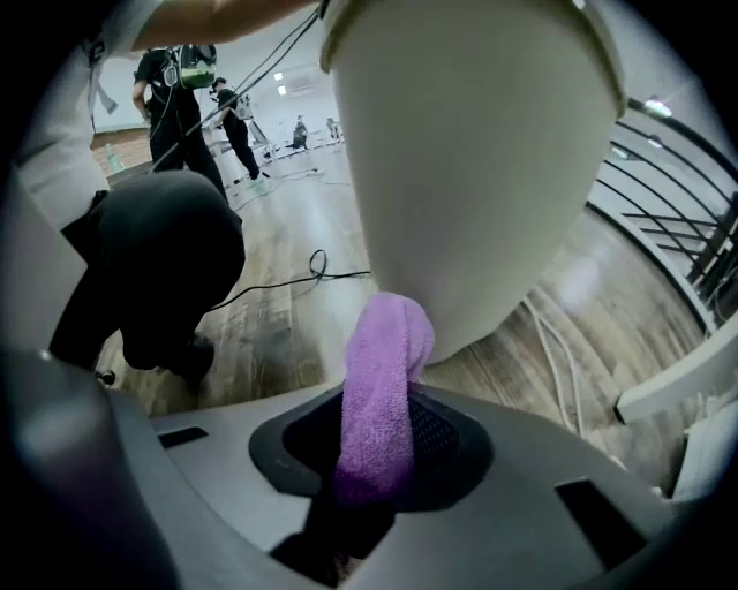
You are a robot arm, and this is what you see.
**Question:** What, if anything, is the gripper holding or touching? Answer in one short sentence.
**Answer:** The gripper is holding a fuzzy purple cloth.

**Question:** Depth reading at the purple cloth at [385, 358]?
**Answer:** About 3.8 in

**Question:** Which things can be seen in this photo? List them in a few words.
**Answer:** purple cloth, cream bin, people, cables, wooden floor, dark railing

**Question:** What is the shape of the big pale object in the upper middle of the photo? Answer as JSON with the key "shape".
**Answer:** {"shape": "tapered cylinder"}

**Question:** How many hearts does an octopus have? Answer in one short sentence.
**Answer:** An octopus has three hearts.

